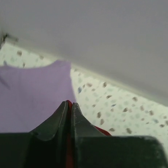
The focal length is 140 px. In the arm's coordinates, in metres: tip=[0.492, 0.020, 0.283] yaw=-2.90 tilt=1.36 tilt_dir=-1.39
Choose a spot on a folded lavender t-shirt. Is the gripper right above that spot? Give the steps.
Folded lavender t-shirt: at (24, 99)
Spot straight below the gripper: (45, 139)
Offset right in the image ≈ -0.069 m
Offset up in the image ≈ 0.098 m
Image right, in the arm's axes = (cos(yaw), sin(yaw)) = (cos(-2.90), sin(-2.90)) = (-0.971, -0.239)
Image up, in the arm's axes = (-sin(yaw), cos(yaw)) = (0.239, -0.971)
Move = offset right · image right + offset up · image up = -0.069 · (-0.971, -0.239) + 0.098 · (0.239, -0.971) = (0.090, -0.079) m
New position = tip + move = (0.492, 0.020) + (0.090, -0.079) = (0.582, -0.059) m
Distance to move = √(0.090² + (-0.079)²) = 0.120 m
Lined up (within 0.02 m)? 0.120 ≥ 0.02, so no
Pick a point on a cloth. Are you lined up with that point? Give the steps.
Cloth: at (69, 104)
Spot straight below the gripper: (45, 139)
Offset right in the image ≈ -0.004 m
Offset up in the image ≈ -0.005 m, after correcting for the viewing angle (in raw pixels, the point is above the landing spot)
Image right, in the arm's axes = (cos(yaw), sin(yaw)) = (cos(-2.90), sin(-2.90)) = (-0.971, -0.239)
Image up, in the arm's axes = (-sin(yaw), cos(yaw)) = (0.239, -0.971)
Move = offset right · image right + offset up · image up = -0.004 · (-0.971, -0.239) + (-0.005) · (0.239, -0.971) = (0.003, 0.006) m
New position = tip + move = (0.492, 0.020) + (0.003, 0.006) = (0.495, 0.026) m
Distance to move = √(0.003² + 0.006²) = 0.007 m
Lined up (within 0.02 m)? 0.007 < 0.02, so yes
